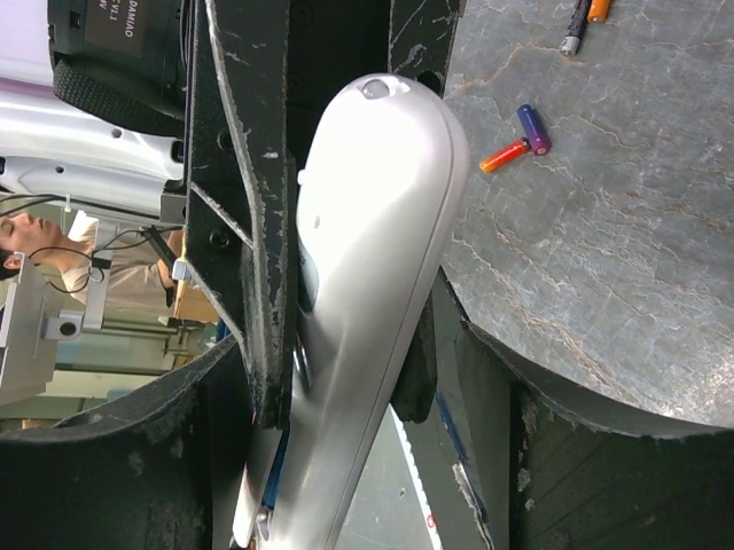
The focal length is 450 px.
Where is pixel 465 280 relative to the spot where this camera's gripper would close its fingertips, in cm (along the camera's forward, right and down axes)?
(21.1, 8.3, -1.5)

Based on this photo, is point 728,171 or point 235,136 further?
point 728,171

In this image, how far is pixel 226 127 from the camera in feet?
0.406

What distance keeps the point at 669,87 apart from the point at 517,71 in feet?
0.429

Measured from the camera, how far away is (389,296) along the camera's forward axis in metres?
0.076

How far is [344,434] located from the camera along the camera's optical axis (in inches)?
3.68

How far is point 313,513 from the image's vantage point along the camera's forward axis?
0.109 m

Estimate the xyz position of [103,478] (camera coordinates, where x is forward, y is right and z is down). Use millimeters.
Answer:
(57, -33, 26)

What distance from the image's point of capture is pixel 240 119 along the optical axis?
3.70 inches

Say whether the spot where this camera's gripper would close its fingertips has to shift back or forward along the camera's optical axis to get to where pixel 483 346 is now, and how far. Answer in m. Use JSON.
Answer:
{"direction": "back", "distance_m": 0.032}

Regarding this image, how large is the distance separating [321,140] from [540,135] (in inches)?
10.44

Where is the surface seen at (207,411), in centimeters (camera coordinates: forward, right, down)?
(9.3, -3.3, 2.9)

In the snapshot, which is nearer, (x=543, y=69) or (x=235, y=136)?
(x=235, y=136)

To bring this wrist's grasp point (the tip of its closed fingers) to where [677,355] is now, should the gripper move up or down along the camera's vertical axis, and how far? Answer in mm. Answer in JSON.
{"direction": "down", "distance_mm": 20}

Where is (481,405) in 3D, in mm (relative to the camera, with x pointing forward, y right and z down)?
(118, 31, 34)

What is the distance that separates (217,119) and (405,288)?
81 mm

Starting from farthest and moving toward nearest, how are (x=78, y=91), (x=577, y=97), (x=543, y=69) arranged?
(x=543, y=69), (x=577, y=97), (x=78, y=91)

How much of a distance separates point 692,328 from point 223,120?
22.0 cm

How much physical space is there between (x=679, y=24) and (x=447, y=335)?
9.64 inches

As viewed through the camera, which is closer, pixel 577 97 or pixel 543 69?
pixel 577 97

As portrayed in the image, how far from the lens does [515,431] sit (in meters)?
0.092

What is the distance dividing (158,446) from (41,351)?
844 mm

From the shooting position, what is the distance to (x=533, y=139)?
30.5cm

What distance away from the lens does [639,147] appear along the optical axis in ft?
0.804

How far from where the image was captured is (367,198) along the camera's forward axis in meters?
0.070

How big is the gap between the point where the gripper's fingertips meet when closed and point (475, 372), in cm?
4.2

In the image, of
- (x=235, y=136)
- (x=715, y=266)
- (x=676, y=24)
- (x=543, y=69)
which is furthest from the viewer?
(x=543, y=69)
